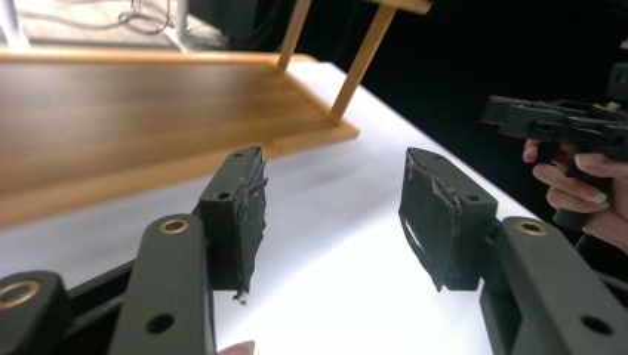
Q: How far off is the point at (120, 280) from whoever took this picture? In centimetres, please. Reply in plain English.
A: From the lens, the point at (120, 280) is about 7.0 centimetres away.
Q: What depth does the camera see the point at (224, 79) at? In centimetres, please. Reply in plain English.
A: The estimated depth of the point at (224, 79) from the camera is 44.3 centimetres.
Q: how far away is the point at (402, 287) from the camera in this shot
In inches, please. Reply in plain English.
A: The point at (402, 287) sits 11.5 inches from the camera.
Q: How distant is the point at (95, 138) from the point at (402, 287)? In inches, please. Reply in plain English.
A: The straight-line distance between the point at (402, 287) and the point at (95, 138) is 12.0 inches.
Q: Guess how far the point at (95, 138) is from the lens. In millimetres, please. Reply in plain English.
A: The range from the camera to the point at (95, 138) is 283 millimetres.
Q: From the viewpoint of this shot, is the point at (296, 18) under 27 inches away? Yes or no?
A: yes
